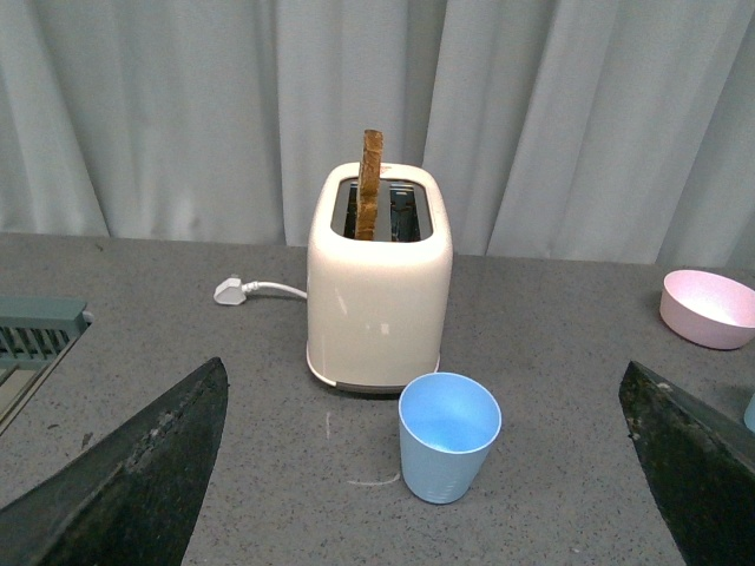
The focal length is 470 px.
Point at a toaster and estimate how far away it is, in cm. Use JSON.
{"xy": [375, 291], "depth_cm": 39.1}
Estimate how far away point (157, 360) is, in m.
0.489
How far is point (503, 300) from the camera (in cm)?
62.3
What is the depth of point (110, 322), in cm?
53.8
